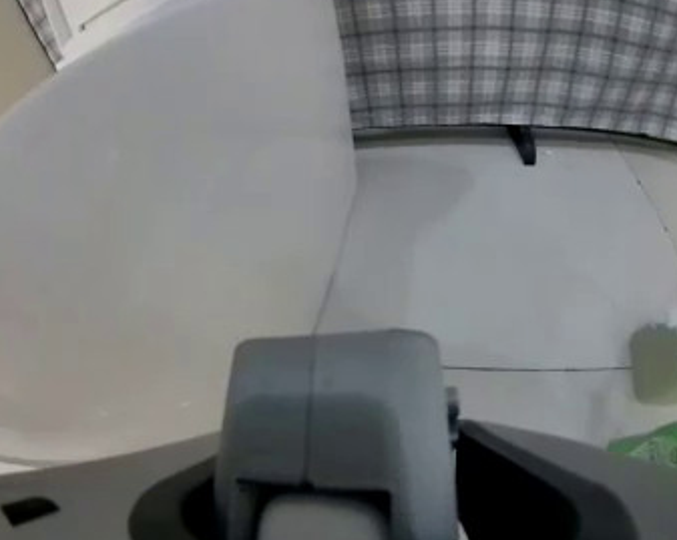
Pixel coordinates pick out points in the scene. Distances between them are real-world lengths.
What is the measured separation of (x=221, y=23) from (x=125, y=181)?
0.145 m

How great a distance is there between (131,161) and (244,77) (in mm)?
137

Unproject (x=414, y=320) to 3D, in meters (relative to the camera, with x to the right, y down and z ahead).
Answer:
(0.120, 0.080, 0.462)

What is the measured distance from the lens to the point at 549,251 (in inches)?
18.32

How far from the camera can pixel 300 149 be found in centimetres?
37.2

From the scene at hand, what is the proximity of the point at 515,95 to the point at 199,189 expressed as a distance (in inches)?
26.14

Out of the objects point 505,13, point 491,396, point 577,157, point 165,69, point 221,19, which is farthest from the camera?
point 577,157

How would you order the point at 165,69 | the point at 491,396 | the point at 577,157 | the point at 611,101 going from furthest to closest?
the point at 577,157
the point at 611,101
the point at 491,396
the point at 165,69

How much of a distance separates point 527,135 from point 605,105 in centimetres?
19.9

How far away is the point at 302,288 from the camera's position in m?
0.435

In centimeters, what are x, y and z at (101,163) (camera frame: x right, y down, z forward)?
(-12.9, -5.7, 13.9)

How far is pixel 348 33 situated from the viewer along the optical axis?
20.60 inches

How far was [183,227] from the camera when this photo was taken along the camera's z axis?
21.0 cm

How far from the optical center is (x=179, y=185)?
0.199 m

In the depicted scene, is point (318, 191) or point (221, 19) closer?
point (221, 19)

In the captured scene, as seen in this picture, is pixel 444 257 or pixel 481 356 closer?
pixel 481 356

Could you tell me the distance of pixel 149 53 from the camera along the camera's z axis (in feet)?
0.475

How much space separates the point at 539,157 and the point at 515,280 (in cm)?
36.2

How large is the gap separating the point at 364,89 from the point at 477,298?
0.514m

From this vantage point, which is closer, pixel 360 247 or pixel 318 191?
pixel 318 191

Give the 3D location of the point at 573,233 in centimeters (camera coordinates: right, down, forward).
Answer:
(44.1, -7.0, 47.1)

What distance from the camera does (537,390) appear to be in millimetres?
354

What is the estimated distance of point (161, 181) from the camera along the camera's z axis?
183mm
